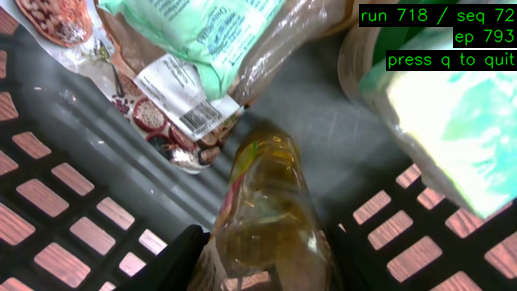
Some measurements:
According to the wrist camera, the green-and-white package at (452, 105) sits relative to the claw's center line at fifty-one millimetres up.
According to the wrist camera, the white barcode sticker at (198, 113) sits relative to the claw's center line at twenty-three millimetres up.
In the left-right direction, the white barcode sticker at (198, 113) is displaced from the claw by thirty-four millimetres to the left.
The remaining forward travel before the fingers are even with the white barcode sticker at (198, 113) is seventy-two millimetres.
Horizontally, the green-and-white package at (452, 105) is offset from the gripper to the right.
